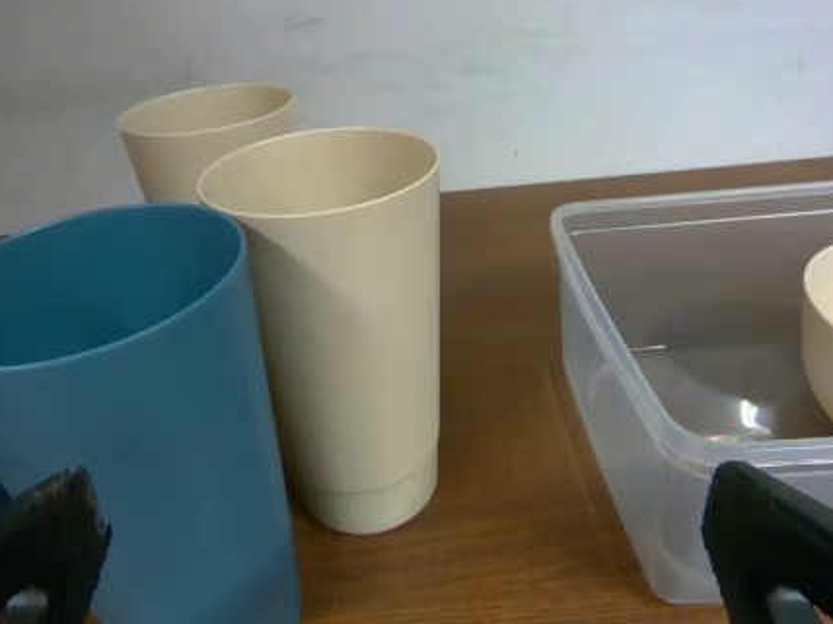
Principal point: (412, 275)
Prompt: With axes x right, y down, z forward, give the vector in cm that goes from the camera to the blue cup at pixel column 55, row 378.
Response: (-8.9, 2.6, 15.7)

